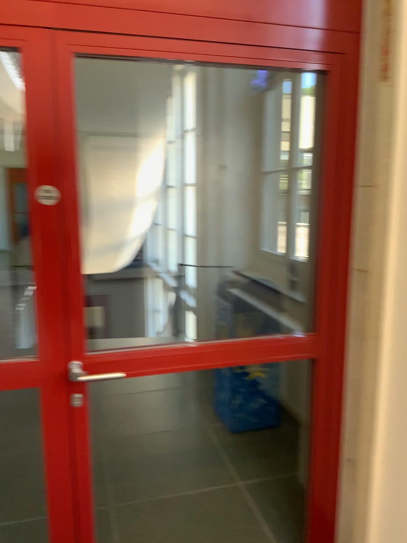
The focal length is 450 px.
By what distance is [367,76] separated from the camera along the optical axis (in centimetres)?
158

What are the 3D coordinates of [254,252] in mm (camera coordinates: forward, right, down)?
(3846, 440, -112)

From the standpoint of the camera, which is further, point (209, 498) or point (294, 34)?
point (209, 498)

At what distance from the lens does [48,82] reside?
1346mm

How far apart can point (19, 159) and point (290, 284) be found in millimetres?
2189

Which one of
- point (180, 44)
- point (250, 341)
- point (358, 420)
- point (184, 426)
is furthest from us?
point (184, 426)

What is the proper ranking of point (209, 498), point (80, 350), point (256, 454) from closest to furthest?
point (80, 350), point (209, 498), point (256, 454)

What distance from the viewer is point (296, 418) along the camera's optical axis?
3273mm

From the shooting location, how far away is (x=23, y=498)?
245cm

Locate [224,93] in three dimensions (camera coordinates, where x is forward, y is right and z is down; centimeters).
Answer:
(414, 20, -158)

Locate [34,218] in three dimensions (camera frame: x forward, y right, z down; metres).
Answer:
(1.39, -0.52, -0.15)

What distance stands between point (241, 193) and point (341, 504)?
8.75ft

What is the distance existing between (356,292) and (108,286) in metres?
3.14

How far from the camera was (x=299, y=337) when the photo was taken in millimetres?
1767

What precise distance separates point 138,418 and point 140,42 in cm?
263

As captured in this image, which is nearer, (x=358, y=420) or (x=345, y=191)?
(x=345, y=191)

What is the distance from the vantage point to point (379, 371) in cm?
170

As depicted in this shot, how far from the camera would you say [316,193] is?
167cm

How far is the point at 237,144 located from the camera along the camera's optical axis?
3.97 metres

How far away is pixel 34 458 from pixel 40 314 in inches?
68.3

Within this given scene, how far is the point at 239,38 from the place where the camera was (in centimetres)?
148

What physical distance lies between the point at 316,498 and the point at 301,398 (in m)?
1.34

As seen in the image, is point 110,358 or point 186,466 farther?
point 186,466
